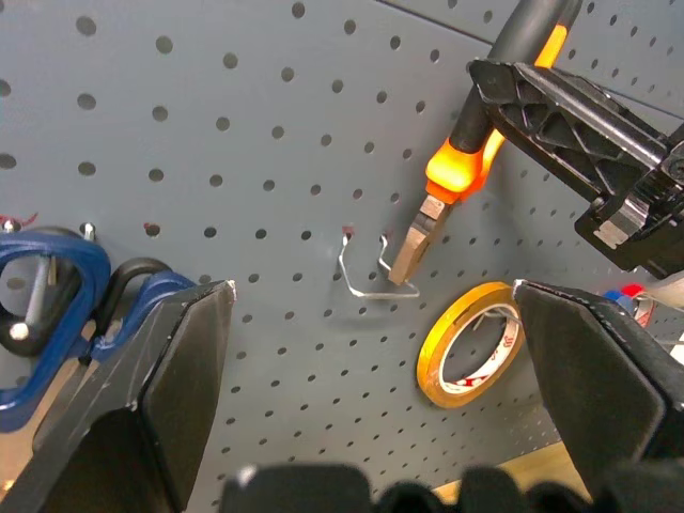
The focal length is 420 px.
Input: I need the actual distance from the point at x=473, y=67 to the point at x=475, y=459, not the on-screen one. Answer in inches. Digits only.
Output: 15.0
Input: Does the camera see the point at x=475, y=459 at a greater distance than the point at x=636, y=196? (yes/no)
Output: Yes.
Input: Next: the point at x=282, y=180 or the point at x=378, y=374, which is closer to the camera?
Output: point at x=282, y=180
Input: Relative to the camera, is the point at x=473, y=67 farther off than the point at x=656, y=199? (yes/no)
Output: Yes.
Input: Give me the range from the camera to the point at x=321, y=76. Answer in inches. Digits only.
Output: 7.2
